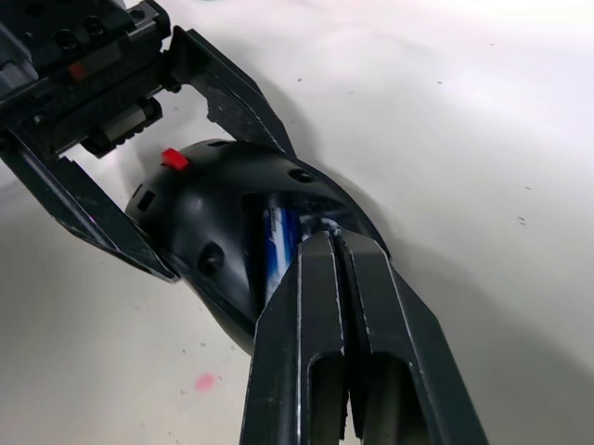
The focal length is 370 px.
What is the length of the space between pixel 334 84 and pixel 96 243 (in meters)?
0.138

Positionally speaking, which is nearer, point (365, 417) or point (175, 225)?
point (365, 417)

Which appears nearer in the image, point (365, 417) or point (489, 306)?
point (365, 417)

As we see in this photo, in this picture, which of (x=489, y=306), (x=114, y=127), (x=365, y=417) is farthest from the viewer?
(x=114, y=127)

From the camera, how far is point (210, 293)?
112 millimetres

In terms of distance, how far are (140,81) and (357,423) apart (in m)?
0.144

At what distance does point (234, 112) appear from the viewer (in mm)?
145

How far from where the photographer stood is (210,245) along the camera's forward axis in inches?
4.58

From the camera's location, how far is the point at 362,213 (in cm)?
12.5

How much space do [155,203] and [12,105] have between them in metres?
0.052

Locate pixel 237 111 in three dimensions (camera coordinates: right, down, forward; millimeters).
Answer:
(-24, -43, 144)

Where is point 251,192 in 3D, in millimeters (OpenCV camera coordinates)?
(-15, -9, 122)

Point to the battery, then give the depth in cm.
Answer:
[276,244], 11.6 cm

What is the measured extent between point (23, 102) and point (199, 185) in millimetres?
60

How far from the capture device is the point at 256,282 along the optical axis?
10.9 cm

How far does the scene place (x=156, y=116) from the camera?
0.163 meters

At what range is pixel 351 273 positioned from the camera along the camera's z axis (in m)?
0.073

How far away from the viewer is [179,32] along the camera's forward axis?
0.461 feet
